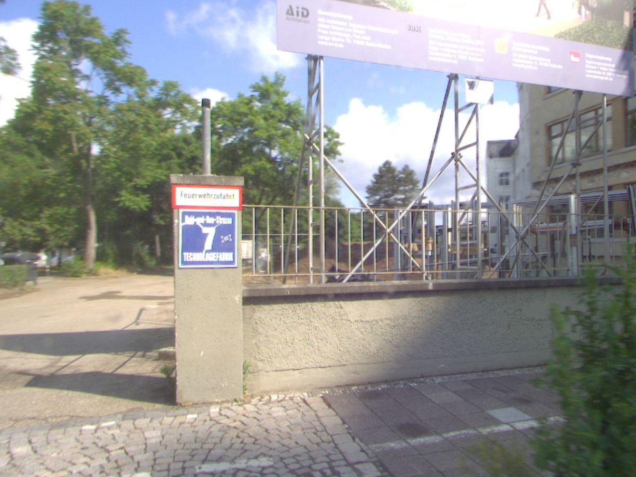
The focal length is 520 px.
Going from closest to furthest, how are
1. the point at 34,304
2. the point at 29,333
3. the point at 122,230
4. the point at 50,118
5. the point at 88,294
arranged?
the point at 29,333 < the point at 34,304 < the point at 88,294 < the point at 50,118 < the point at 122,230

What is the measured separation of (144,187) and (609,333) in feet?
93.0

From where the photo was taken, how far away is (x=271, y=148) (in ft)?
99.6

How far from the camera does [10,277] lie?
66.5 feet

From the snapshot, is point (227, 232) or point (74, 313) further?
point (74, 313)

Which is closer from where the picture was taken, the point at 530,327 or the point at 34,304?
the point at 530,327

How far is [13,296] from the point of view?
18.0 m

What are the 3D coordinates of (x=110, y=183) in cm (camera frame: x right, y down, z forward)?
(-1278, -325, 3386)

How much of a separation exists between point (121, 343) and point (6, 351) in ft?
4.92

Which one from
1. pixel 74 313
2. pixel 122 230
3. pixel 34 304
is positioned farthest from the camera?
pixel 122 230

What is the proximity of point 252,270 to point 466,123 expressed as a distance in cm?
322

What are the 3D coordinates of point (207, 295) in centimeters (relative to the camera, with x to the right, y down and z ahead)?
(-101, 50, 492)

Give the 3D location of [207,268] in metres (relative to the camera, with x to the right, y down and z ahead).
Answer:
(-1.01, 0.27, 4.93)

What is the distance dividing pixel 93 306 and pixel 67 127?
14.8m

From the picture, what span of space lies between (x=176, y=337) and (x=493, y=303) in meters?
5.45

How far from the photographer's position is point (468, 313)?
18.6ft

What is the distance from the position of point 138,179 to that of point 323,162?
12180 millimetres

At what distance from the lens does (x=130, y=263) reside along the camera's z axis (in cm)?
3828

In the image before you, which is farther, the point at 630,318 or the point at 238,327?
the point at 630,318

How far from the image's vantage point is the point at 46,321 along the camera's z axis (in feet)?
38.8

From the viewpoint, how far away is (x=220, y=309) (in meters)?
4.96

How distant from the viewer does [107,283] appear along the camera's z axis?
2600cm

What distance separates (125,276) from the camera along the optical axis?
3164 centimetres
